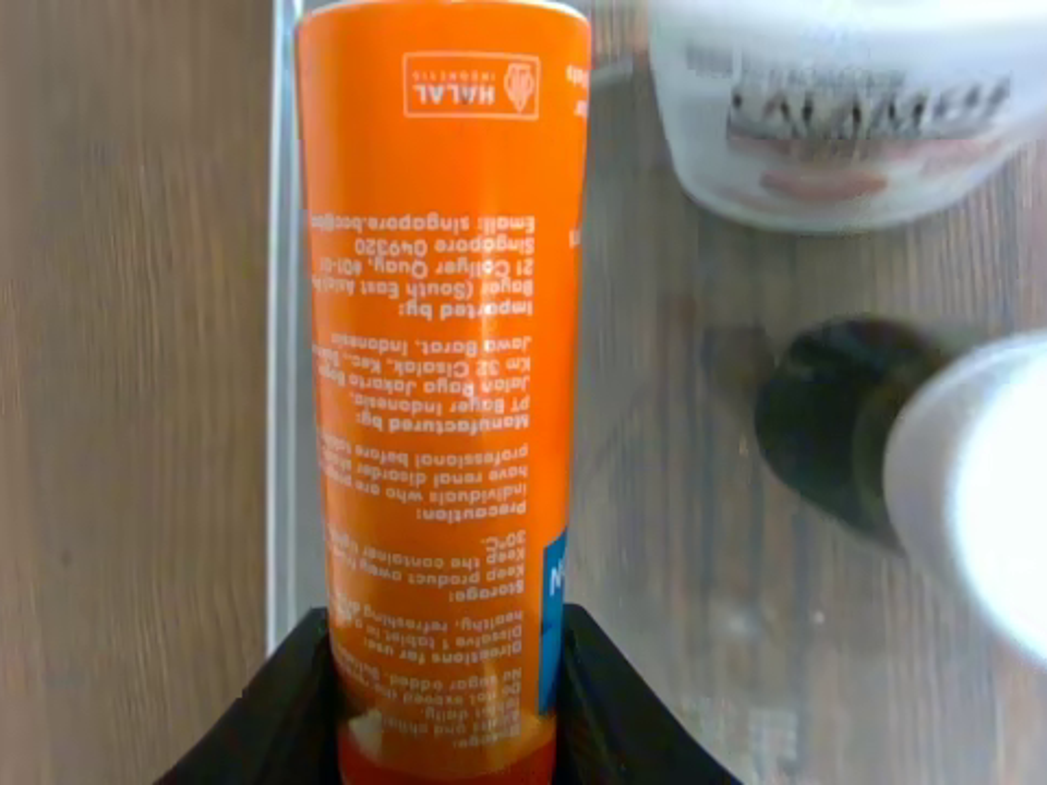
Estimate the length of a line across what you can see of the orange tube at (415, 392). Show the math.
Actual span ~ 2.6 cm
Edge pixels: (317, 392), (572, 392)
Span in pixels = 572 - 317 = 255 px
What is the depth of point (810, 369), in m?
0.16
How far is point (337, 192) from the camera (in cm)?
6.6
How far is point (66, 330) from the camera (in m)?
0.27
